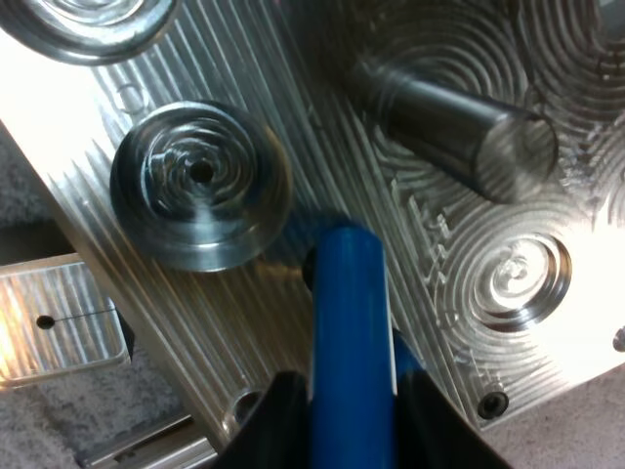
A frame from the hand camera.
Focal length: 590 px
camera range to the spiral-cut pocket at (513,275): 7 inches
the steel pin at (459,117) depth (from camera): 4 inches
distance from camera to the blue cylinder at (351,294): 5 inches
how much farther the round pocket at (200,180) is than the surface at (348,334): 1 inch
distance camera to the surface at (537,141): 4 inches
